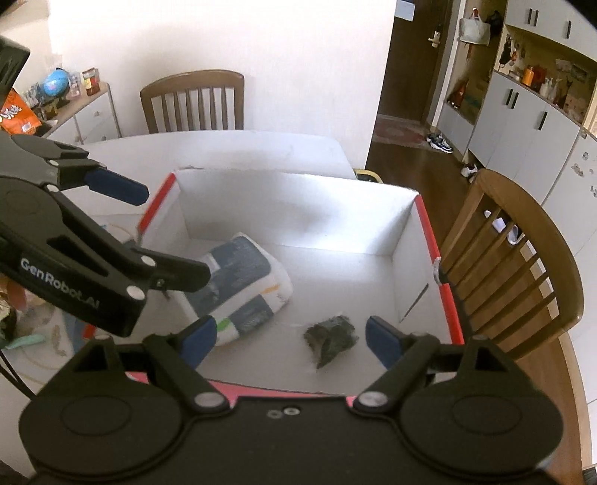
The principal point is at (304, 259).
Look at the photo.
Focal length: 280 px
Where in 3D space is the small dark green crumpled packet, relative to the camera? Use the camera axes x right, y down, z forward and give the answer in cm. (3.5, 7.4, 24.6)
